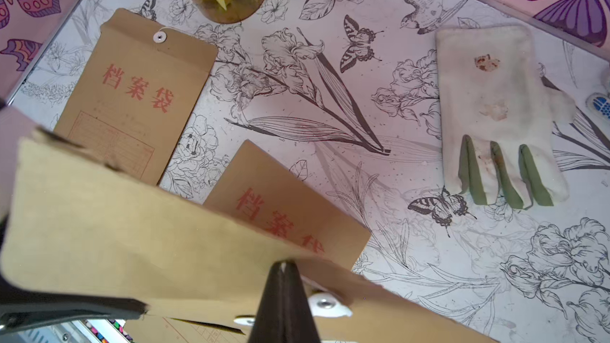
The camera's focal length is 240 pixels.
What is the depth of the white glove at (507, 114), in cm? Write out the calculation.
Physical span ≈ 25.3 cm
Opposite edges: (503, 26), (512, 207)
Span in the image = √((512 - 503)² + (207 - 26)²) = 181 px
Depth = focal length · physical span / span in the image = 240 · 25.3 / 181 = 33.5 cm
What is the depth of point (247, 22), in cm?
43.8
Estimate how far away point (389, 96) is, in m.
0.39
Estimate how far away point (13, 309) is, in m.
0.10
